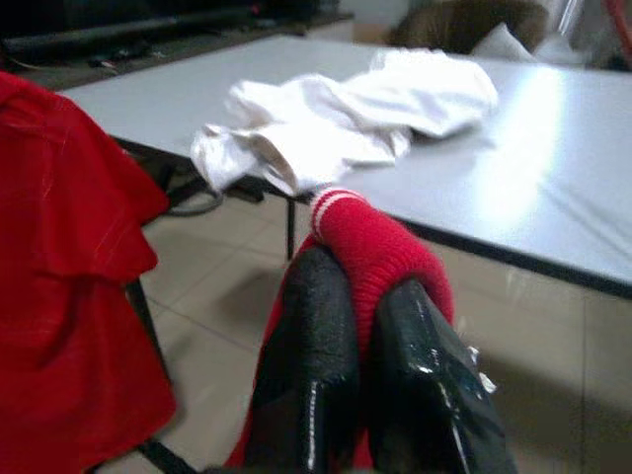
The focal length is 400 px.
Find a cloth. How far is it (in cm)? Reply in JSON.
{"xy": [308, 128], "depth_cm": 37.5}
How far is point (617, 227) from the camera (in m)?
0.297
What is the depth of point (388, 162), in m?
0.374
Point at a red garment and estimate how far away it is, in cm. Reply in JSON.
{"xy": [86, 390], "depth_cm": 58.6}
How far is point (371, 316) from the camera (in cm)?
6.6
